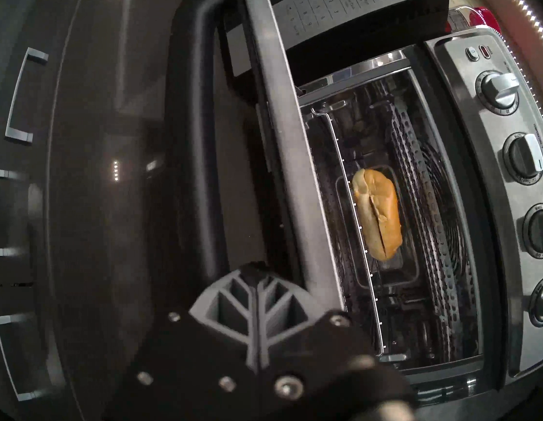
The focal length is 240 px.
- Give an estimate of the distance between the point located at (196, 121) and the spot at (104, 299).
- 110 millimetres
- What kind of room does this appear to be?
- A kitchen
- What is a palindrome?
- A palindrome is a word or phrase that reads the same forwards and backwards, such as "level".
- Estimate depth: the spot at (459, 60).
- 202 millimetres
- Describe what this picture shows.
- A gripper is in front of an open toaster oven with a piece of bread inside, seen from a sideways angle.
- Camera-to-point located at (196, 121) range?
- 110 millimetres
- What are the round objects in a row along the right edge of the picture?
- Control knobs
- In terms of distance from the camera, does the spot at (57, 54) exceed the spot at (241, 152)? Yes or no?
- no
